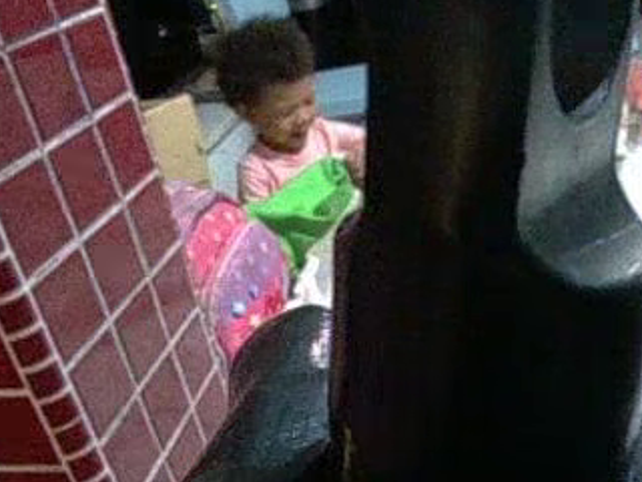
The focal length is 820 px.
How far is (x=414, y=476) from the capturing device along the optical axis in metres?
0.06

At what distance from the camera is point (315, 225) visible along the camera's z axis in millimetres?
985

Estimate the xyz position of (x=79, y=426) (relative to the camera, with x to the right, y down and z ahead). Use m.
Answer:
(-0.130, 0.101, 0.443)

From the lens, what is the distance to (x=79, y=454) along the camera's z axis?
0.45 metres

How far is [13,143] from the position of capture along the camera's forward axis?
0.42 m

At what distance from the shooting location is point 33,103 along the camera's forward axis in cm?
43.8

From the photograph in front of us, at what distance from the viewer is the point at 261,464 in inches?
2.45

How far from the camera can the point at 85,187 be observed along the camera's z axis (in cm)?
47.3

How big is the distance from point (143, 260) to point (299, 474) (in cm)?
47.7

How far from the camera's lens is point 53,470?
0.45 meters

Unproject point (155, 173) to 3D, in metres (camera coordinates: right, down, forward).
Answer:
(-0.108, -0.043, 0.553)

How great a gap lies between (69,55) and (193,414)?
0.24 meters

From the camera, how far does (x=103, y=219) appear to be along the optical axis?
1.595 ft

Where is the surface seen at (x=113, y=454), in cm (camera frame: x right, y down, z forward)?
(-11.8, 12.3, 46.6)
